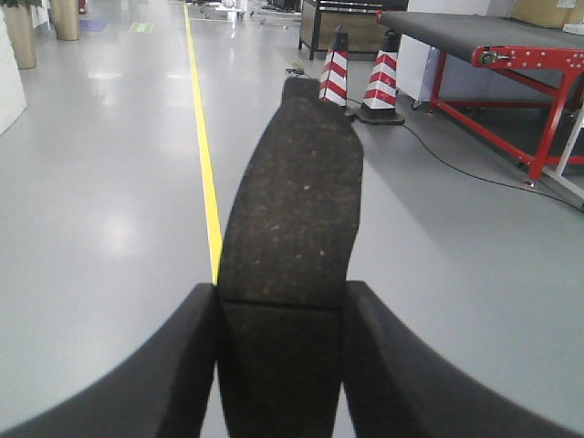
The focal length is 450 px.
The point at (579,62) and the point at (510,132): which is further from the camera? Answer in JSON.
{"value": "point at (510,132)"}
How far from the point at (98,189) is the point at (482,43)? In feet, please. No need to be exact. Answer in JSON.
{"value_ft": 7}
Calculate the distance from the point at (446,129) to the point at (270,413). In feet, please. No need to be exact. Answer in JSON.
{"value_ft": 11}
How far back from the lens is the point at (446,129)? In feet, please. No need to be exact. Answer in JSON.
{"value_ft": 11}
Along the viewing direction, how far away is the point at (98,189)? In feet, please. No need to be exact. Answer in JSON.
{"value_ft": 7}
Say which is more distant from the camera: the point at (482,43) or the point at (270,413). Answer in JSON.
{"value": "point at (482,43)"}
Now find how far the point at (510,132) is from the point at (579,62). In feet, please. No need to be exact. Answer in JSON.
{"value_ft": 4}
